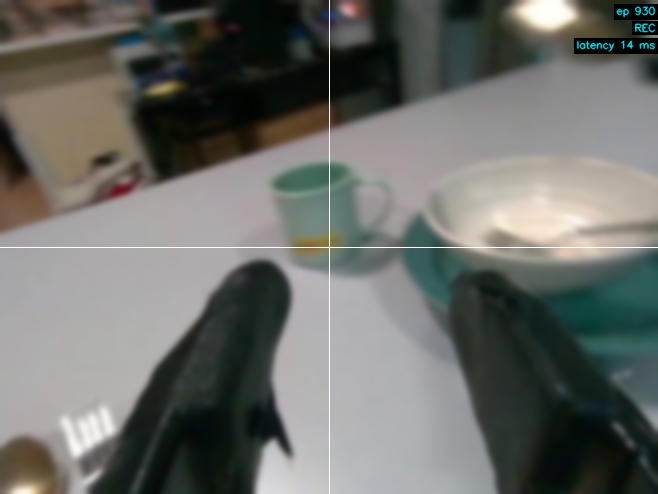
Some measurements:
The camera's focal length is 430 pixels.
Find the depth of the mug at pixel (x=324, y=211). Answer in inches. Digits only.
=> 14
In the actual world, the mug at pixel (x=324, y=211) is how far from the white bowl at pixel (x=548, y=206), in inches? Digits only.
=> 7
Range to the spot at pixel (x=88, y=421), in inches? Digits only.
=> 11
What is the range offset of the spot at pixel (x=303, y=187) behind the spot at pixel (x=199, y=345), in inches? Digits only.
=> 13
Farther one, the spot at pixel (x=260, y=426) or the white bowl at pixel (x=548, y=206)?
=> white bowl at pixel (x=548, y=206)
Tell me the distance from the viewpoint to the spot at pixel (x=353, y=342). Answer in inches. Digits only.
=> 12
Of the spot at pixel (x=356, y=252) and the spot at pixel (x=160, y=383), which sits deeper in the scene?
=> spot at pixel (x=356, y=252)
